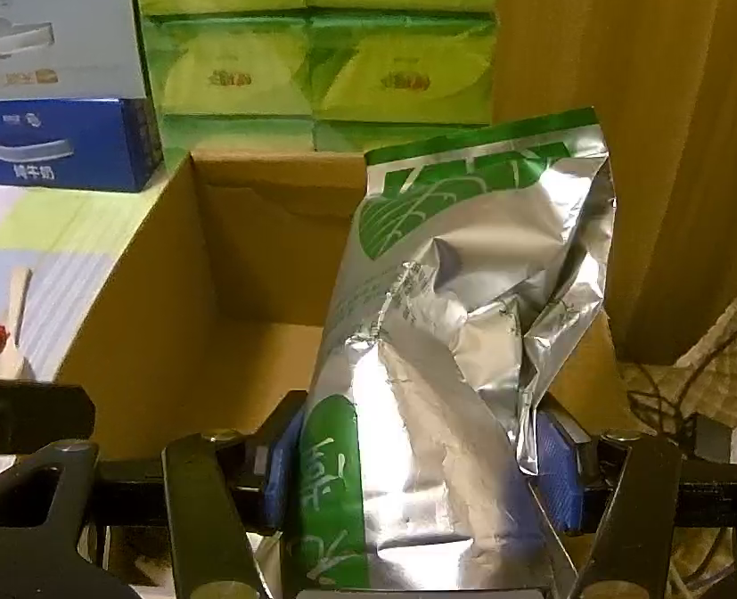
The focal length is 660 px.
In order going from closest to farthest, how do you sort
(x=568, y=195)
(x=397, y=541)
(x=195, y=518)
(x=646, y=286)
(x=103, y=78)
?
(x=195, y=518) → (x=397, y=541) → (x=568, y=195) → (x=103, y=78) → (x=646, y=286)

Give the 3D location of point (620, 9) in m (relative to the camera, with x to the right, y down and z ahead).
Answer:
(0.269, -0.309, 0.633)

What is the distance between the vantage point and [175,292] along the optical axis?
366 mm

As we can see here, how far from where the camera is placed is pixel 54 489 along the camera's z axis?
0.266 ft

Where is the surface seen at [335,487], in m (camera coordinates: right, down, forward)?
(-0.006, 0.031, 0.108)

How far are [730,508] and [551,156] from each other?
0.321 feet

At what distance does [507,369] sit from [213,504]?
0.213 ft

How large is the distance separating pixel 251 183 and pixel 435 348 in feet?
0.895

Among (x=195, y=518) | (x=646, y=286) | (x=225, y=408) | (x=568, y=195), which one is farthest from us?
(x=646, y=286)

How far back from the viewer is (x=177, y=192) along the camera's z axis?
1.177 ft

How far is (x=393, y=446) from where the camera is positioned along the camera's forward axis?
110 millimetres

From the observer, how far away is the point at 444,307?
13.1 cm

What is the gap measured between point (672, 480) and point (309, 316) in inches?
14.60

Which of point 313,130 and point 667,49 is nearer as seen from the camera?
point 313,130

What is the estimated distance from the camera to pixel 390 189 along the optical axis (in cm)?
15.8

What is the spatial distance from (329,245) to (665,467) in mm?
327

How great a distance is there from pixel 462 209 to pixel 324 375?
1.95 inches

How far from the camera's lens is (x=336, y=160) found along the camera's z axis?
0.361 m

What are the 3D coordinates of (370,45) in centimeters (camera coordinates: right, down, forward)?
(0.0, -17.9, 44.8)

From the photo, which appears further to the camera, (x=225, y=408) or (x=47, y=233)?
(x=47, y=233)

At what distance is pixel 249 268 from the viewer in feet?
1.377

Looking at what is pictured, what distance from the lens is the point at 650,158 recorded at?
0.754 meters

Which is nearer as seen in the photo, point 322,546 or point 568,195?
point 322,546
